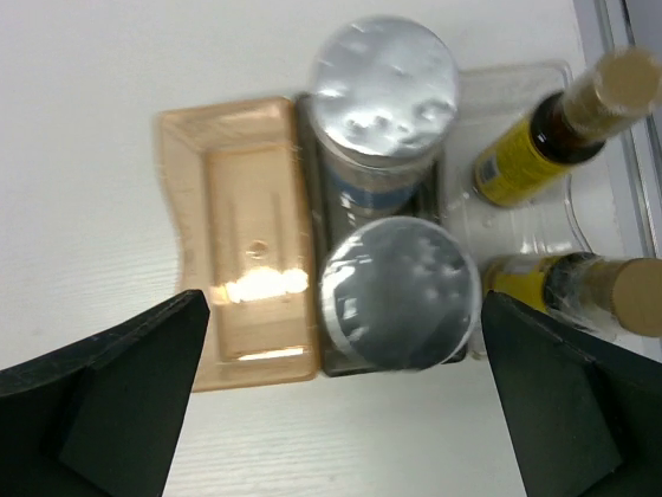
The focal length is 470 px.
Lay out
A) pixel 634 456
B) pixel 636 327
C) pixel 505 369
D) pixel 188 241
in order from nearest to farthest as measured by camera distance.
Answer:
pixel 634 456
pixel 505 369
pixel 636 327
pixel 188 241

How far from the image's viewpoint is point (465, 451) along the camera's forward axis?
1.008 ft

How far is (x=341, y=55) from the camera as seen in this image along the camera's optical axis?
0.175 meters

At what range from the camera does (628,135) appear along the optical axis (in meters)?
0.334

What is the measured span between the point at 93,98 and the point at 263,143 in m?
0.134

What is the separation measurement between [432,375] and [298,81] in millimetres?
226

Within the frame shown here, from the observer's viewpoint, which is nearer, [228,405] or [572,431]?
[572,431]

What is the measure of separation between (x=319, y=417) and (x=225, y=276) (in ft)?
0.375

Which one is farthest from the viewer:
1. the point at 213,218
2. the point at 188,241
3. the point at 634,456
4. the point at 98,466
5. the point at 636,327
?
the point at 213,218

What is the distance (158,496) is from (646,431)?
107 mm

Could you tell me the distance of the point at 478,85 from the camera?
31.8 centimetres

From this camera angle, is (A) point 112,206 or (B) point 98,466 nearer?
(B) point 98,466

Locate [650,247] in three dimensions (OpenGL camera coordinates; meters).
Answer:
(0.230, 0.000, -0.326)

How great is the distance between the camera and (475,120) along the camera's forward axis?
32.0 centimetres

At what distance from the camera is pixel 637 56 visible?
0.166 m

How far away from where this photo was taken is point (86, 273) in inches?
13.02

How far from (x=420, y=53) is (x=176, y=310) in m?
0.126

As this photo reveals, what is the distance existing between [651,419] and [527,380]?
0.149 feet

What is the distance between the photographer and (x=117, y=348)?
0.097m

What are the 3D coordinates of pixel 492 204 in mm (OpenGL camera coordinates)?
(110, 30, -315)

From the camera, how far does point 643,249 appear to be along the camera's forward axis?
325 millimetres

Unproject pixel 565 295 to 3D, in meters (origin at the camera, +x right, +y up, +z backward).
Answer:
(0.099, -0.020, -0.194)

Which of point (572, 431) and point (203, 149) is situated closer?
point (572, 431)
